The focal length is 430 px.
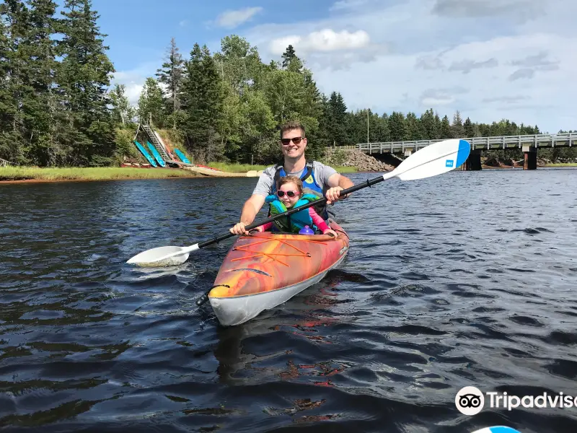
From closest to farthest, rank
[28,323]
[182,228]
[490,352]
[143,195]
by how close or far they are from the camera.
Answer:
[490,352] < [28,323] < [182,228] < [143,195]

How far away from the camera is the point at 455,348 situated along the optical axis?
142 inches

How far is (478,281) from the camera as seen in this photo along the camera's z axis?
5511 mm

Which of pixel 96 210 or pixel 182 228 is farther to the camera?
pixel 96 210

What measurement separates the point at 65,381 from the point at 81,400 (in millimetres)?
362

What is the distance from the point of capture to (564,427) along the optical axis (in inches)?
99.5

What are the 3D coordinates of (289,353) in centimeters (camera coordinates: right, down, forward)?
(1, 116, 365)

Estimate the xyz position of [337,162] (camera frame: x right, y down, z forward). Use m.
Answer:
(6.80, -7.49, 59.15)

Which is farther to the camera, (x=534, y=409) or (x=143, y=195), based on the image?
(x=143, y=195)

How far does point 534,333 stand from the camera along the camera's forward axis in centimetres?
386

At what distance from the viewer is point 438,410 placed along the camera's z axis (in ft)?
8.97

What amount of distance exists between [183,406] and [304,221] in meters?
3.42

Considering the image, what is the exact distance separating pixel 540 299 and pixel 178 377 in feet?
13.0

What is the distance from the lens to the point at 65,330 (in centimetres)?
416

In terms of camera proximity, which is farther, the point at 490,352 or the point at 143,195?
the point at 143,195

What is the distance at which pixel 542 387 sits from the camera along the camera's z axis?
9.71ft

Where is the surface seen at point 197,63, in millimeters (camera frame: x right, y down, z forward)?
(-10132, -17029, 47917)

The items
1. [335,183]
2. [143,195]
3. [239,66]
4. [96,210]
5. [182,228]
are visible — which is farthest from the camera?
[239,66]

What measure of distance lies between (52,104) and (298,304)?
41289 millimetres

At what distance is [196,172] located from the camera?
4134 cm

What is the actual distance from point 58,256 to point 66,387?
4.73 meters

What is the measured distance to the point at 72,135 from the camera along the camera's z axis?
39.3 metres

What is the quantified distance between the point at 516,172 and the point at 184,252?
50866 mm
